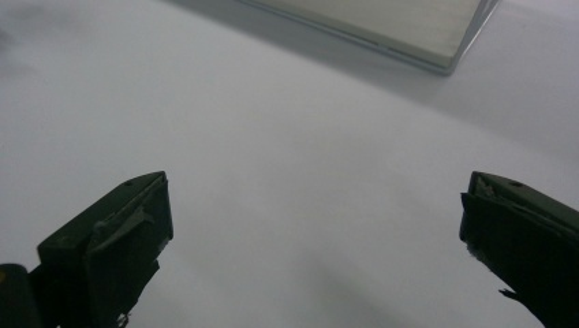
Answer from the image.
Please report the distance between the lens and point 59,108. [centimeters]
The depth is 23 centimeters.
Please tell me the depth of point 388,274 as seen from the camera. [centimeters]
Approximately 15 centimeters.
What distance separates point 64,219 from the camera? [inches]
7 inches or so.
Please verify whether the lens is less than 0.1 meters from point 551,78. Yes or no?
No
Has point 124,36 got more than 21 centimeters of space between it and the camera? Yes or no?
Yes
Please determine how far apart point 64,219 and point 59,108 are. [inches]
About 4 inches, straight-line.
